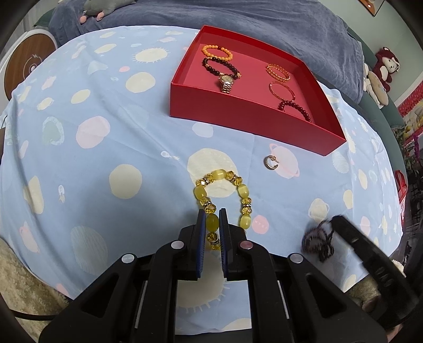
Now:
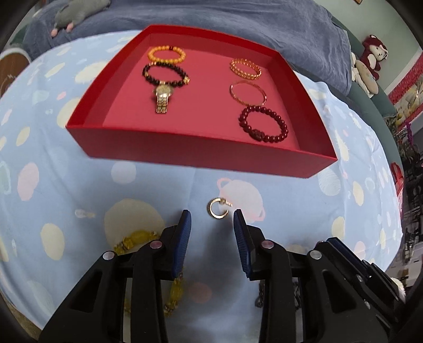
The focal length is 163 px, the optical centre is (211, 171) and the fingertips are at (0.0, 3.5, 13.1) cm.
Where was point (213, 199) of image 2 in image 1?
[268, 156]
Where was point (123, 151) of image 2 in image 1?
[203, 114]
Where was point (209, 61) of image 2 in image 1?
[250, 63]
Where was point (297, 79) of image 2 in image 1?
[317, 84]
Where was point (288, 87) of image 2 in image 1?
[310, 90]
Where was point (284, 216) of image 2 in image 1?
[311, 178]
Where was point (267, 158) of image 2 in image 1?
[303, 132]
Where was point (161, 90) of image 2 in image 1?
[225, 78]
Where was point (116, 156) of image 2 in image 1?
[196, 118]
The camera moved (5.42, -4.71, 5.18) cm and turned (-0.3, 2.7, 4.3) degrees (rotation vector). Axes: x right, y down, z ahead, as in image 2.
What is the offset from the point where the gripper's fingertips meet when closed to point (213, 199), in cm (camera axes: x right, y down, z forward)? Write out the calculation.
Match in image 1: (268, 156)
Lens distortion: small
Corrected for the turn = (268, 156) rotated by (0.3, -2.7, -4.3) degrees = (258, 151)
Disparity in y = 151 - 199 = -48 px
Pixels from centre = 151 - 171 = -20 px
Depth = (focal length * move down - pixels from centre * move ahead) / disparity = (163 * (-4.71) - (-20) * 5.18) / (-48) = (-767.73 - (-103.6)) / (-48) = -664.13 / (-48) = 13.8 cm
Right of the camera = (x - centre x) * depth / focal length = (213 - 211) * 13.8 / 163 = 0.2 cm
Down from the camera = (y - centre y) * depth / focal length = (199 - 171) * 13.8 / 163 = 2.4 cm
From the fingertips = (right, down, depth) - fingertips = (0.2, 2.4, 13.8) - (0.0, 3.5, 13.1) = (0.2, -1.1, 0.7) cm
If I closed now, would that point be between the fingertips? maybe
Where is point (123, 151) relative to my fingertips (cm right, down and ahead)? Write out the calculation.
Match in image 1: (203, 114)
Lens distortion: too large to triangulate
Depth by eye ~ 11.4 cm
Right of the camera ~ -6.9 cm
Down from the camera ~ -1.6 cm
From the fingertips = (right, down, depth) - fingertips = (-6.9, -1.6, 11.4) - (0.0, 3.5, 13.1) = (-6.9, -5.1, -1.7) cm
If I closed now, would that point be between the fingertips? no
